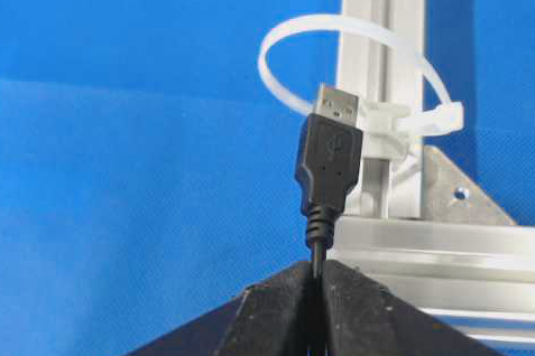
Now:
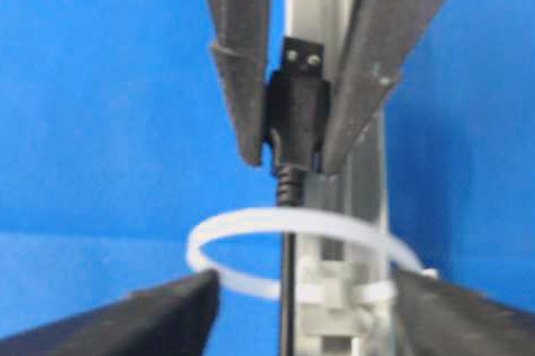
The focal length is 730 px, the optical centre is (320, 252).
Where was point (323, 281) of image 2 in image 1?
[368, 113]
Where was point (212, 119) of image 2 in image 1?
[282, 10]
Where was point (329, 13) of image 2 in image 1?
out of view
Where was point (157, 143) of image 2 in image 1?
[235, 26]
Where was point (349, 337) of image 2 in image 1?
[387, 160]
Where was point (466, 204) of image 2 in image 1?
[493, 89]
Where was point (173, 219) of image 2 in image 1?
[244, 85]
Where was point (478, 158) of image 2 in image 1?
[507, 54]
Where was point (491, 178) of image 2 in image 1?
[517, 71]
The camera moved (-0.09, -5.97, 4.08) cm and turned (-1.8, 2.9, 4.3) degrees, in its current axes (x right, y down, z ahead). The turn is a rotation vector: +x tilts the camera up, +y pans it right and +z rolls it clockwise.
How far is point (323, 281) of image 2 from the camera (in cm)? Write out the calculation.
In image 1: (368, 113)
Lens distortion: small
Without the rotation = (368, 113) rotated by (1.8, -2.9, -4.3) degrees = (320, 88)
Parallax in y = 88 - 281 = -193 px
Pixels from centre = 88 - 252 = -164 px
Depth = (focal length * move down - pixels from centre * move ahead) / parallax = (730 * (-5.97) - (-164) * 4.08) / (-193) = (-4358.1 - (-669.12)) / (-193) = -3688.98 / (-193) = 19.1 cm
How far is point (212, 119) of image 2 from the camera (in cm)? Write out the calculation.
In image 1: (282, 10)
Lens distortion: small
Without the rotation = (282, 10) rotated by (1.8, -2.9, -4.3) degrees = (225, -12)
Parallax in y = -12 - 119 = -131 px
Pixels from centre = -12 - 252 = -264 px
Depth = (focal length * move down - pixels from centre * move ahead) / parallax = (730 * (-5.97) - (-264) * 4.08) / (-131) = (-4358.1 - (-1077.12)) / (-131) = -3280.98 / (-131) = 25.0 cm
